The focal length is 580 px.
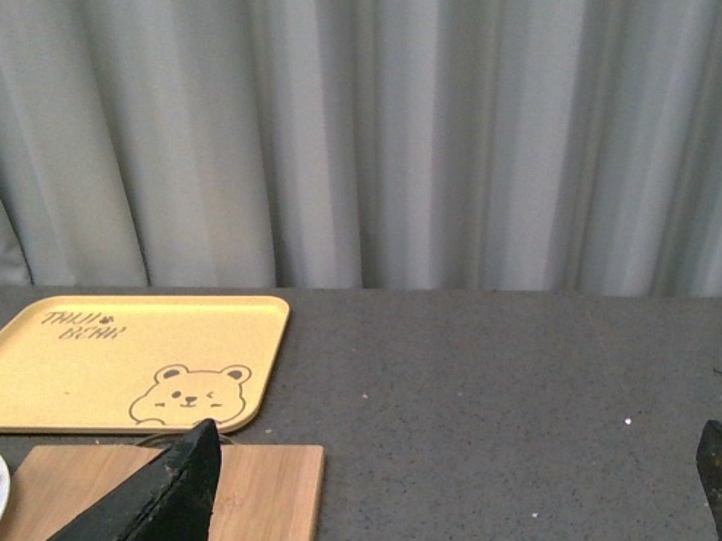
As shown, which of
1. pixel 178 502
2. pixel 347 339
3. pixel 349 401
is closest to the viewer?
pixel 178 502

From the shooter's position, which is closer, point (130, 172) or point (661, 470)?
point (661, 470)

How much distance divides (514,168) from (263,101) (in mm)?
299

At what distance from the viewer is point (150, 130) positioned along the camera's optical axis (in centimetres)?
67.6

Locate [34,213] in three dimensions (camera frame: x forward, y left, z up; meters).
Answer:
(0.734, 0.396, 0.068)

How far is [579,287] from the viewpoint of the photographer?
29.50 inches

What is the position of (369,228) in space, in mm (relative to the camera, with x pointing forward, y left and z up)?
(744, -12, 53)

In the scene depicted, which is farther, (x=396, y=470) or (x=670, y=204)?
(x=670, y=204)

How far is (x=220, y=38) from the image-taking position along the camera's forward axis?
2.039 ft

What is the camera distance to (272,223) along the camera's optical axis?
2.469ft

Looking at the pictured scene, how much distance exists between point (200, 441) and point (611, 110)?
2.199ft

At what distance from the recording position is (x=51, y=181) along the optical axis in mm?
684

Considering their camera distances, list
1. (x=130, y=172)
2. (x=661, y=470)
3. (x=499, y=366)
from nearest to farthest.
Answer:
(x=661, y=470) → (x=499, y=366) → (x=130, y=172)

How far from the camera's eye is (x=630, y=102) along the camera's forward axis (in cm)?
63.6

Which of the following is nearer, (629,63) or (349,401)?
(349,401)

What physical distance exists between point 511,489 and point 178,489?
0.406 m

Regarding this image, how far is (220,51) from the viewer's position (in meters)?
0.627

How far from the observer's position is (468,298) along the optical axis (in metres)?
0.719

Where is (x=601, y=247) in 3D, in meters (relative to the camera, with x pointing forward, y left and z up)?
(0.713, -0.302, 0.030)

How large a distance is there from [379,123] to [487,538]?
466mm

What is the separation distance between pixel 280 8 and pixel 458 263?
1.176 ft

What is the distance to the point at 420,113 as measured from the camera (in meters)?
0.651

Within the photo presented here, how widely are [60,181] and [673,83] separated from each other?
0.681m
